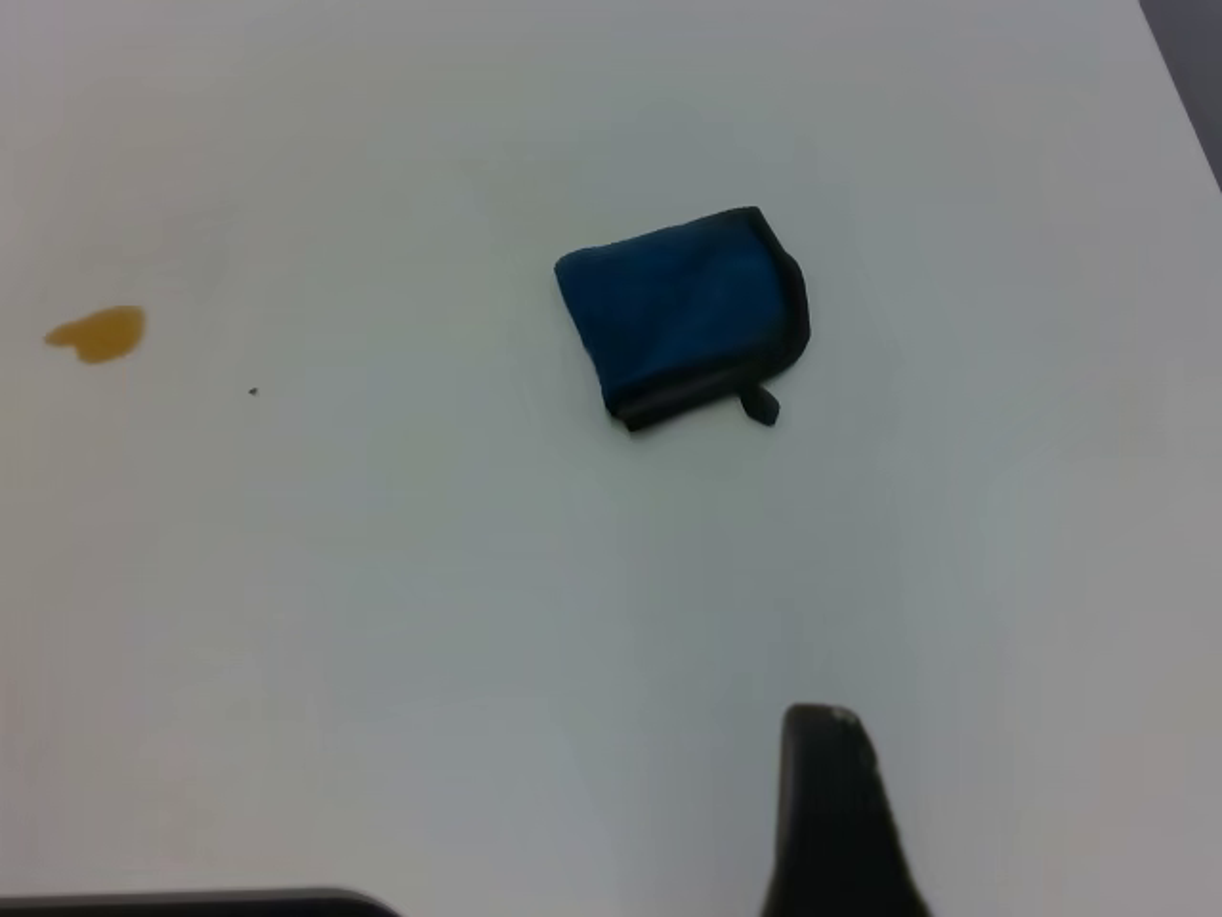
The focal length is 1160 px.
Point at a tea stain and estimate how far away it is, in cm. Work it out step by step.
Location: (98, 335)
Edge pixels: (58, 347), (143, 326)
Apparent span = √((143 - 58)² + (347 - 326)²) = 88 px
Physical span ≈ 4.4 cm
Depth = focal length × physical span / apparent span = 1160 × 4.4 / 88 = 58.0 cm
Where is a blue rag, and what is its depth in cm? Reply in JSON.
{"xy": [684, 316], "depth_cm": 57.1}
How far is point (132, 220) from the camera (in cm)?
64.7
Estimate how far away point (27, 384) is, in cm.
59.0
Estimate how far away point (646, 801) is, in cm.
46.4
